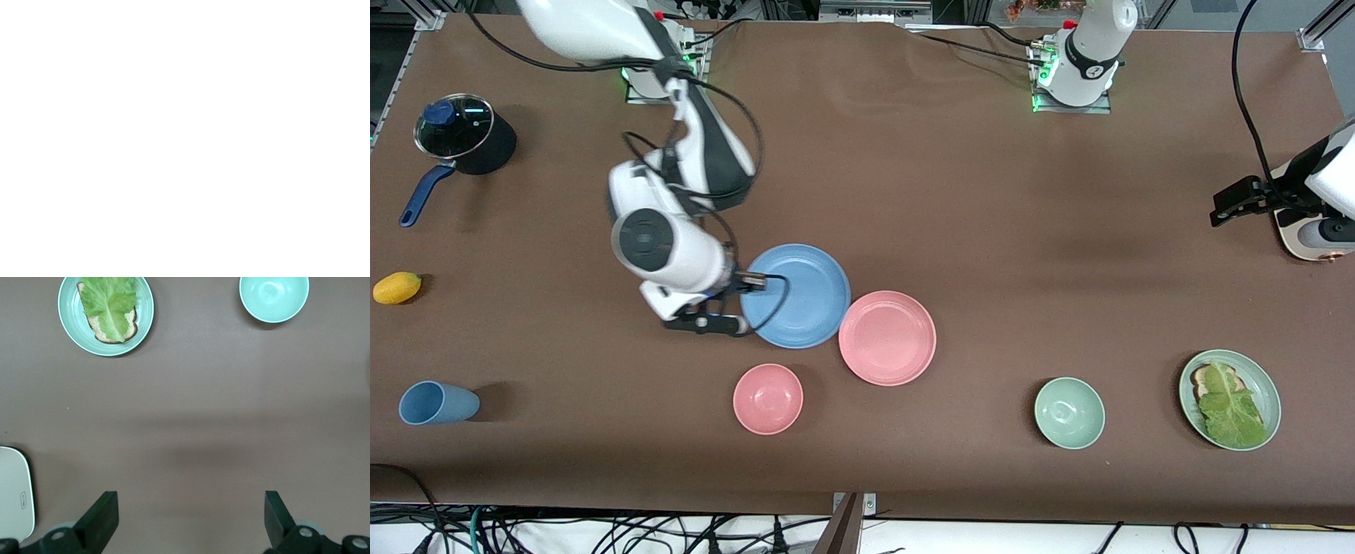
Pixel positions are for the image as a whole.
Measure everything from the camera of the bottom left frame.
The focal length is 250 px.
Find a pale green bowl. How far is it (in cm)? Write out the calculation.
Position in the image: (274, 286)
Opposite edges: (238, 286), (309, 286)
Apparent span = 309 − 238 = 71 px
Real span ≈ 13.7 cm
Distance from the camera = focal length × real span / apparent span = 250 × 13.7 / 71 = 48.2 cm
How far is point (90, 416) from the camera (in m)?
0.57
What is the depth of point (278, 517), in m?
0.12
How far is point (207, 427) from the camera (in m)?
0.57
